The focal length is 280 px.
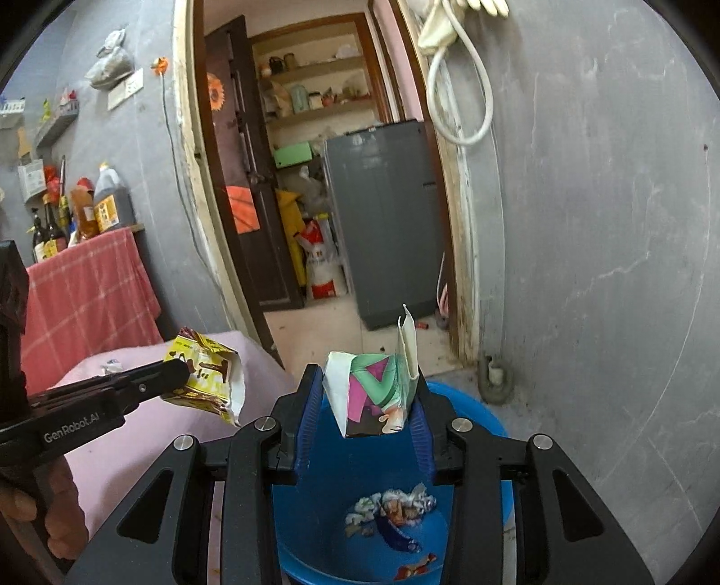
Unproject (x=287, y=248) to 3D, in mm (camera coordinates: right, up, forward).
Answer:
(-408, 299, 1554)

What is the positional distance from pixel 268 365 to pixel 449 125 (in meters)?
0.71

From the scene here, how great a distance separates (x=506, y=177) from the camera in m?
0.60

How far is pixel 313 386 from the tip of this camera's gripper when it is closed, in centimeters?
3.3

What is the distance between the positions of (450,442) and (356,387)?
50 mm

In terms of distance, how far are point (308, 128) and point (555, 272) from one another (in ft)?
6.05

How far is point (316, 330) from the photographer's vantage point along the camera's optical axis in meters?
1.39

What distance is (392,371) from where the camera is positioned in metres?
0.12

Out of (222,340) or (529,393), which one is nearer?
(222,340)

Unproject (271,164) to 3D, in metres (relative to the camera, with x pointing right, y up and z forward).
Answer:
(-0.515, 0.810, 1.451)

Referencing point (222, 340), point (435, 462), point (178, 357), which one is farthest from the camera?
point (222, 340)

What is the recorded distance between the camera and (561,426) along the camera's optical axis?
495mm

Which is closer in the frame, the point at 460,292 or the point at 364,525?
the point at 364,525

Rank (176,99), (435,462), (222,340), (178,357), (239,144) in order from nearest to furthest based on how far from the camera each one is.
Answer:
(435,462) < (178,357) < (222,340) < (176,99) < (239,144)

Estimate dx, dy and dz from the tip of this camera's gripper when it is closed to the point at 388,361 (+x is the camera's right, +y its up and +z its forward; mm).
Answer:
(12, 10, -11)

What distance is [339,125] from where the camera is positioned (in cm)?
169.8

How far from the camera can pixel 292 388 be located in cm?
41.1

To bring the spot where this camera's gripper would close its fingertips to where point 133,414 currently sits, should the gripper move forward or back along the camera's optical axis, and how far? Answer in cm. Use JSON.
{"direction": "forward", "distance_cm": 7.6}

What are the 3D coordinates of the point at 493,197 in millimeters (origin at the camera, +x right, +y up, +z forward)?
(380, 286, 667)

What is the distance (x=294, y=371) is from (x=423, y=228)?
0.80 meters

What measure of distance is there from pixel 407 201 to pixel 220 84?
1.28 metres

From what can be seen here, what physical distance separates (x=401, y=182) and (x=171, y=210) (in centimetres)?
82.9

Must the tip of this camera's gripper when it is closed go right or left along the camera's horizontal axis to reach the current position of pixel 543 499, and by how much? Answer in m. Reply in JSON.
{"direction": "right", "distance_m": 0.044}

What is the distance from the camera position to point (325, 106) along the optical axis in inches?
62.39

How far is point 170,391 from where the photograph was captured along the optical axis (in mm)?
135

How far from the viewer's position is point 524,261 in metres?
0.63

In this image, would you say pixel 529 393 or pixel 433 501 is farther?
pixel 529 393
